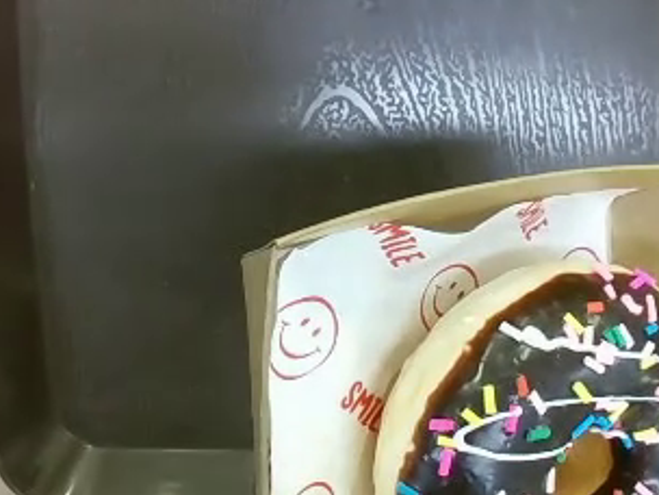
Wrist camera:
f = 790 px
**Distance from camera to point column 92, row 448: does it exceed 40 cm?**
no

**Now find how far point column 241, row 422 is from point column 222, row 202.**
around 8.7 cm

**What's the camera depth reading for point column 222, row 202?**
around 28.5 cm

**Point column 92, row 448 from point column 601, row 70, distance?**
around 25.0 cm

**Looking at this photo, what's the depth of point column 241, row 422?**
around 30.1 cm

